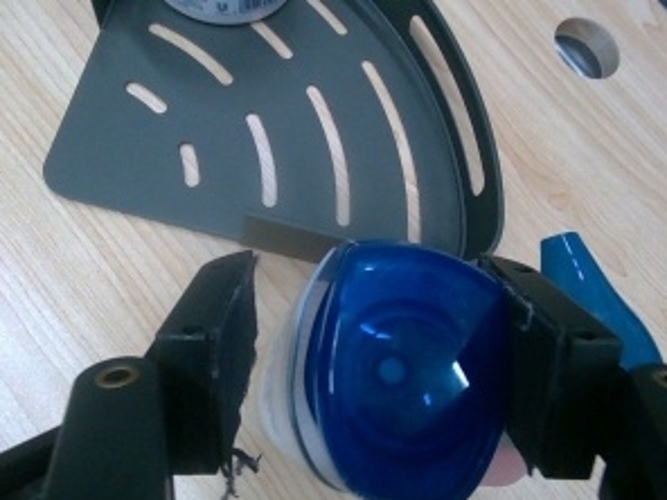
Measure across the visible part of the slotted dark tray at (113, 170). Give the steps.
Physical size ~ 22.0 cm
Edges: (59, 129), (490, 129)
Size in the image = 490 - 59 = 431 px
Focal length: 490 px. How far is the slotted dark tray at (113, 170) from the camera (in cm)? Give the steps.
Distance from the camera = focal length * physical size / size in the image = 490 * 22.0 / 431 = 25.0 cm
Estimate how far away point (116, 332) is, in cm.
22.6
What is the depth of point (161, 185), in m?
0.250
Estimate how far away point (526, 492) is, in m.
0.245
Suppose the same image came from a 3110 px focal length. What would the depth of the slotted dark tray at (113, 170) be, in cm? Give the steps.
Distance from the camera = focal length * physical size / size in the image = 3110 * 22.0 / 431 = 158.7 cm
